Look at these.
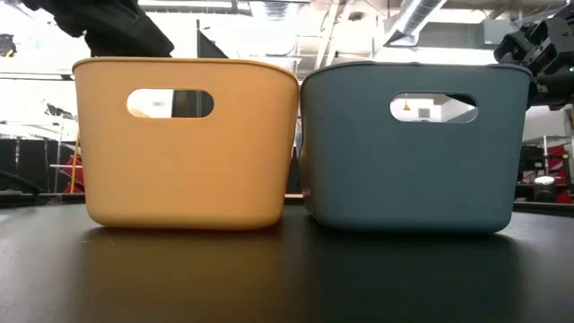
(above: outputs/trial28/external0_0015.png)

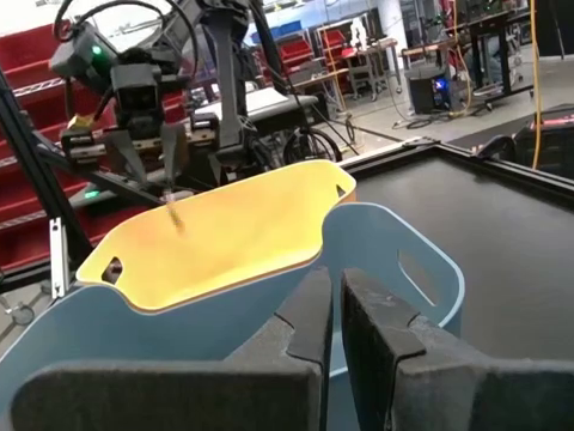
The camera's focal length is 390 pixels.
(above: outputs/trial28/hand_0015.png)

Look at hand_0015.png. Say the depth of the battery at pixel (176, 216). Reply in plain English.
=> Seen from the camera, the battery at pixel (176, 216) lies at a depth of 20.5 inches.
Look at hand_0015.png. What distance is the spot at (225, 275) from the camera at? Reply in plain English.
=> The scene depth at the spot at (225, 275) is 21.7 inches.
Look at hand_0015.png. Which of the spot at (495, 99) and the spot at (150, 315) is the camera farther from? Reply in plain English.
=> Comparing the spot at (150, 315) and the spot at (495, 99), the more distant object is the spot at (495, 99).
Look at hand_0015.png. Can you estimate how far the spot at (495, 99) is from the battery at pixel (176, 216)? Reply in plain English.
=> The Euclidean distance from the battery at pixel (176, 216) to the spot at (495, 99) measures 175.3 inches.
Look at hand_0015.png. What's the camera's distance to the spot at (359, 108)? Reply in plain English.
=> From the look of it, the spot at (359, 108) is 193.1 inches from the camera.
